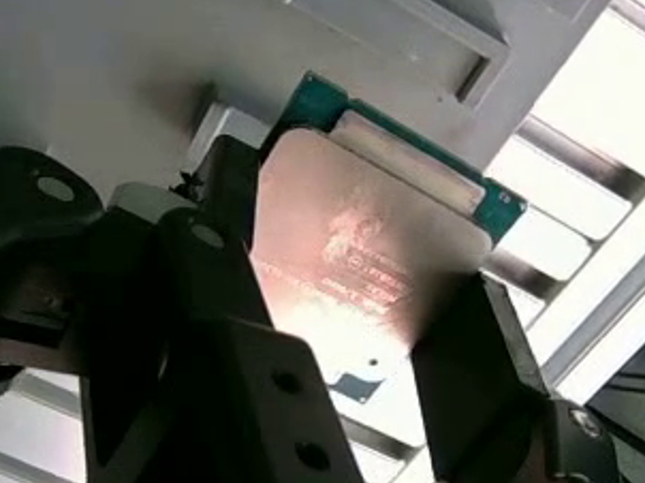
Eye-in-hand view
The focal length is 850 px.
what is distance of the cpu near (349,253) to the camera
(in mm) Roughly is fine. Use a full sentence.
From the lens, the cpu near (349,253) is about 146 millimetres away.
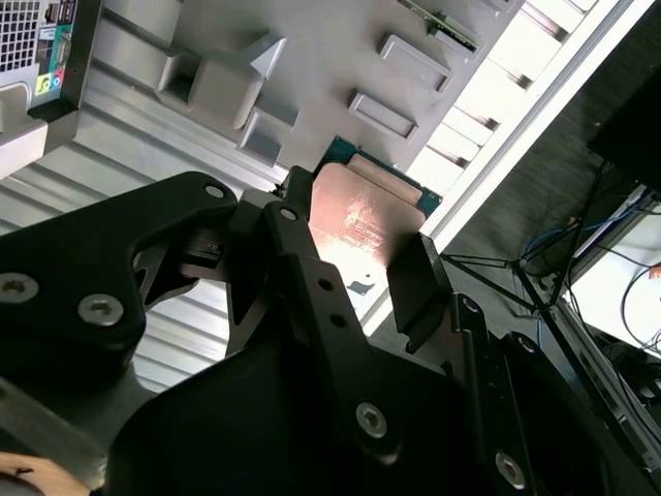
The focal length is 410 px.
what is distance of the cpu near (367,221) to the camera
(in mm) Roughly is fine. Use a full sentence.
From the lens, the cpu near (367,221) is about 146 millimetres away.
